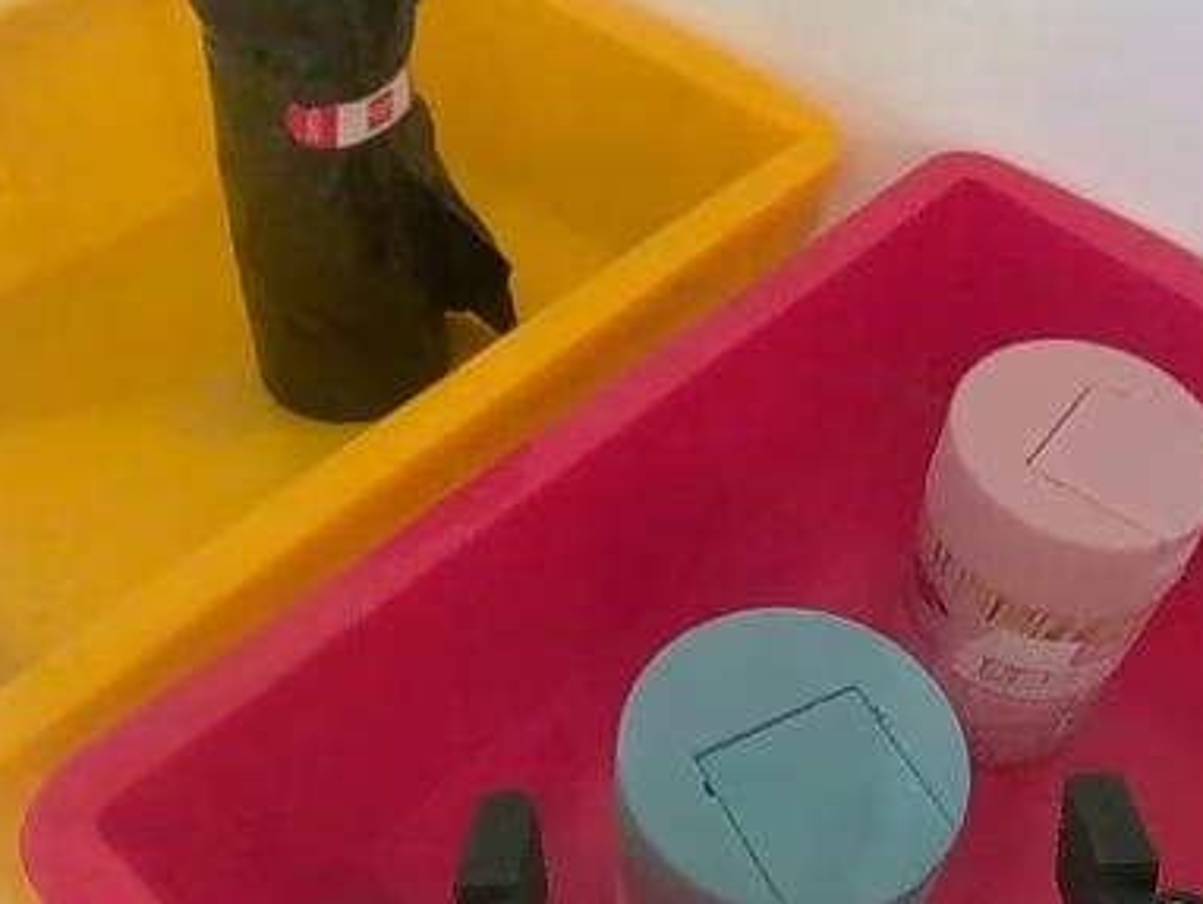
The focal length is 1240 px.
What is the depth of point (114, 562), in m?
0.274
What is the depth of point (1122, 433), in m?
0.217
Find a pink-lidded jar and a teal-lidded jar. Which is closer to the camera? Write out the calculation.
Pink-lidded jar: pixel (1078, 474), depth ≈ 21.1 cm
Teal-lidded jar: pixel (792, 760), depth ≈ 16.9 cm
Depths: 16.9 < 21.1
Closer: teal-lidded jar
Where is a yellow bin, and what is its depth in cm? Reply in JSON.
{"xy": [29, 489], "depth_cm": 28.3}
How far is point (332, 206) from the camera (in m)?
0.253
